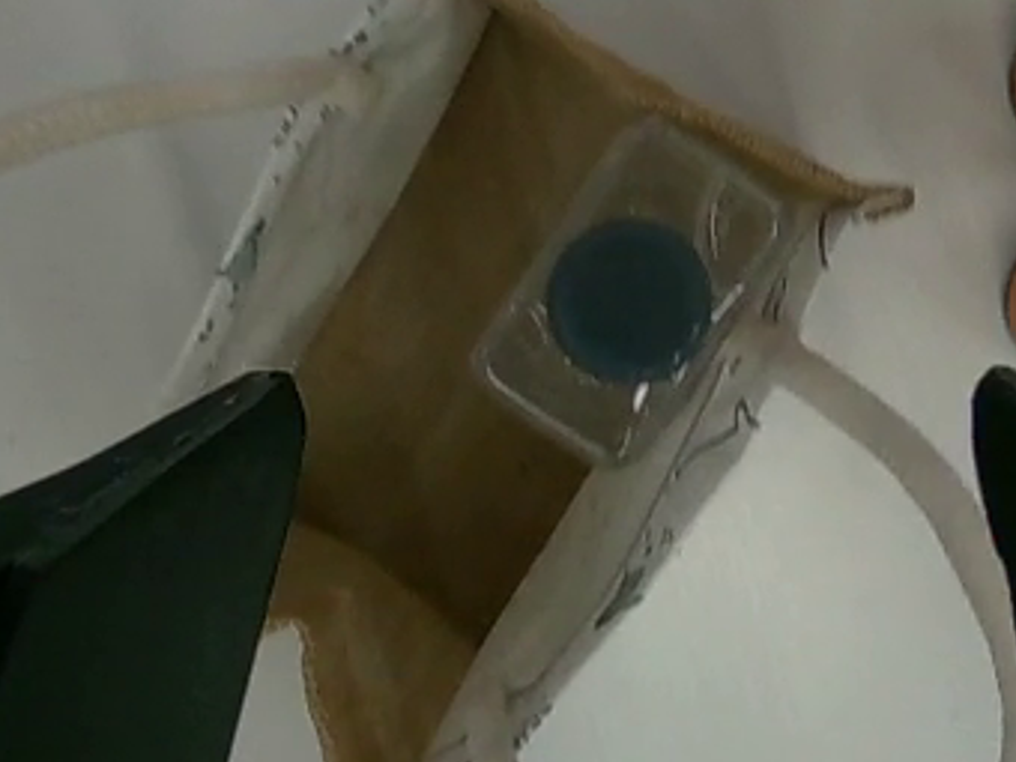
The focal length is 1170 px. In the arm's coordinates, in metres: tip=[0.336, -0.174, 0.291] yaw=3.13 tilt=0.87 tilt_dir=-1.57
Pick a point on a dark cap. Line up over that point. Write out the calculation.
Dark cap: at (620, 300)
Going straight down, the gripper lands at: (637, 342)
Error right in the image: about -0.003 m
Error up in the image: about 0.008 m
Image right, in the arm's axes = (cos(yaw), sin(yaw)) = (cos(3.13), sin(3.13)) = (-1.000, 0.012)
Image up, in the arm's axes = (-sin(yaw), cos(yaw)) = (-0.012, -1.000)
Move = error right * image right + error up * image up = -0.003 * (-1.000, 0.012) + 0.008 * (-0.012, -1.000) = (0.003, -0.008) m
Target = tip + move = (0.336, -0.174) + (0.003, -0.008) = (0.339, -0.182) m
Distance to move = sqrt(0.003^2 + (-0.008)^2) = 0.009 m
Lined up already (within 0.02 m)? 0.009 < 0.02, so yes
